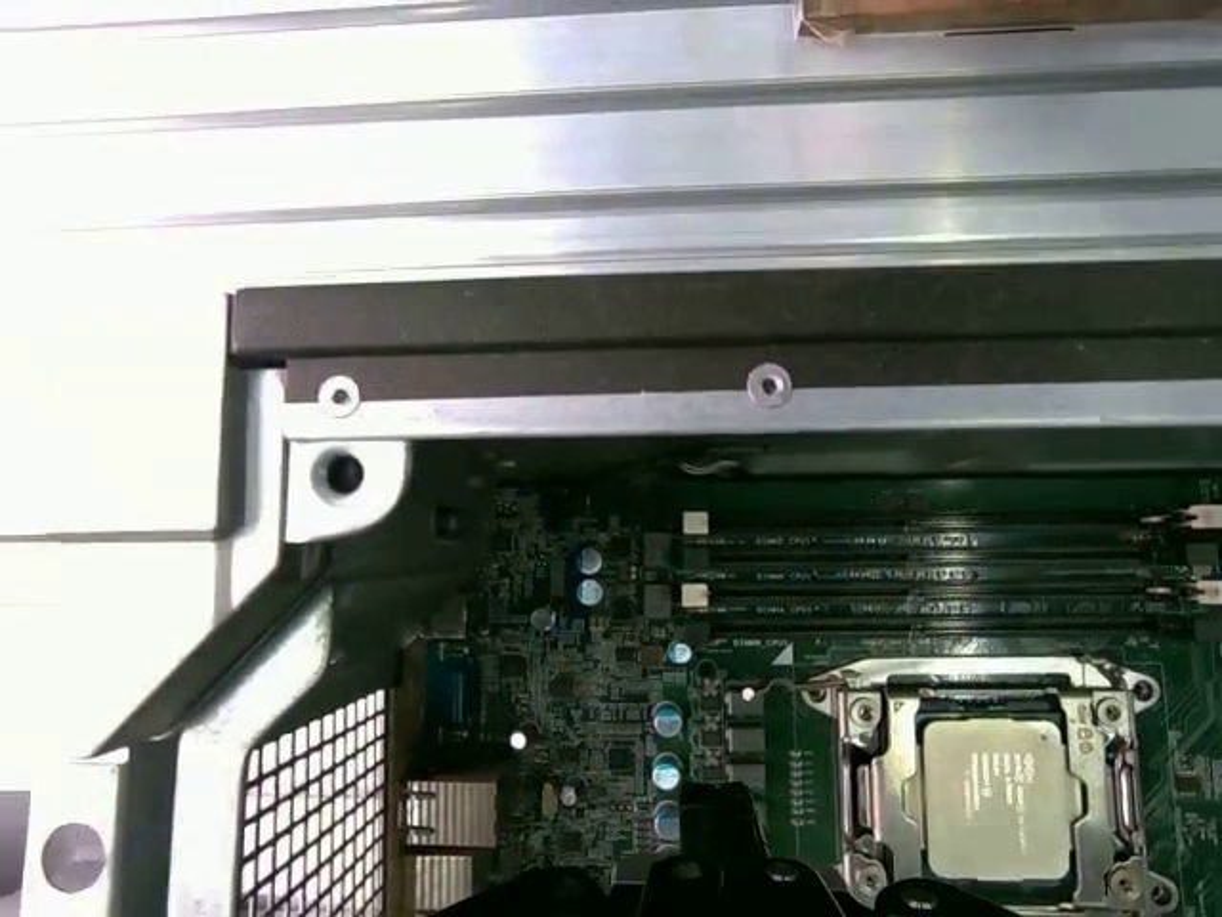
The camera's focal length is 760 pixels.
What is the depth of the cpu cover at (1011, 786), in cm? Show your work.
Real span ≈ 8.3 cm
Edge pixels: (834, 789), (1136, 785)
Apparent span = sqrt((1136 - 834)^2 + (789 - 785)^2) = 302 px
Distance = focal length * real span / apparent span = 760 * 8.3 / 302 = 20.9 cm
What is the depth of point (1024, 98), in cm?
26.7
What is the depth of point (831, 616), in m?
0.225
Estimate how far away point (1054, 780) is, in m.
0.210
